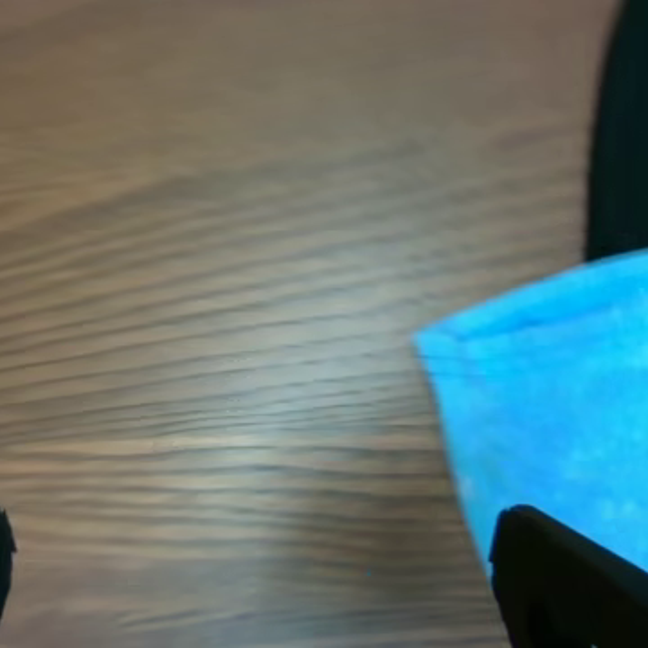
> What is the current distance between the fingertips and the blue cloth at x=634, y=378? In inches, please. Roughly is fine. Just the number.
8
